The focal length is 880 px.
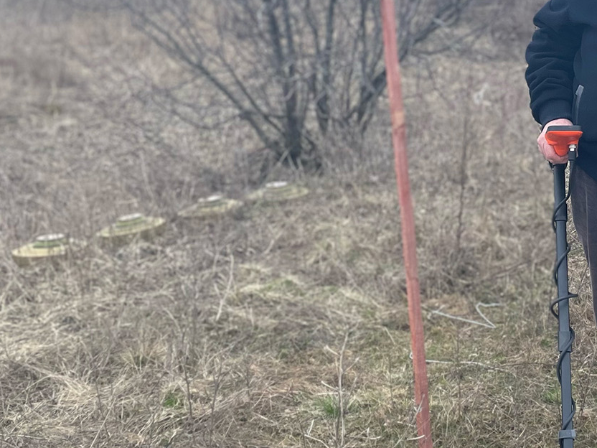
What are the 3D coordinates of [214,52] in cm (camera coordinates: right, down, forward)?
(-62, -130, 667)

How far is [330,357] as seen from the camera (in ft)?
12.9

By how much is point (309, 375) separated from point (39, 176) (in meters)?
3.98

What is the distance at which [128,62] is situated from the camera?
11597 millimetres

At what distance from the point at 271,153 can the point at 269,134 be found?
0.38m

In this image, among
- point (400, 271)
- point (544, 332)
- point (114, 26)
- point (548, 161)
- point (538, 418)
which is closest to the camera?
point (548, 161)

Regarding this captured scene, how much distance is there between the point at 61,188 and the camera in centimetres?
660

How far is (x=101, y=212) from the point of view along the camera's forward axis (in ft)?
19.0

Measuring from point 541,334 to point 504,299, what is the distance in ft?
1.37

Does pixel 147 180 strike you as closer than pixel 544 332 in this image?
No

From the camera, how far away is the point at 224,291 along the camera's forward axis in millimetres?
4555

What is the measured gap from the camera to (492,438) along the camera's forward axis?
10.6ft

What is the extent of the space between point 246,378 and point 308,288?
1022 mm

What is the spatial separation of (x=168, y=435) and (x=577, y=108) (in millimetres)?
1902

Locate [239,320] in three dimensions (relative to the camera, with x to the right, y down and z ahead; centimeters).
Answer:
(-27, 45, 431)

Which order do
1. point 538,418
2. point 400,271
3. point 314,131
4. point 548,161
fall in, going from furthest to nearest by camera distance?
point 314,131, point 400,271, point 538,418, point 548,161

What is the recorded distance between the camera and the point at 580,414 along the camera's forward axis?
3.30 m

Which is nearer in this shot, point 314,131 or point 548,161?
point 548,161

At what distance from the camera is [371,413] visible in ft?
11.4

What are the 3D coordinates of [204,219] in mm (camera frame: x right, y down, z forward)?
(-581, -40, 5733)

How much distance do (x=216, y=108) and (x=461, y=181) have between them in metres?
2.45

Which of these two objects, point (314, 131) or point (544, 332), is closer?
point (544, 332)

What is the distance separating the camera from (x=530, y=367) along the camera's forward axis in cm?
368
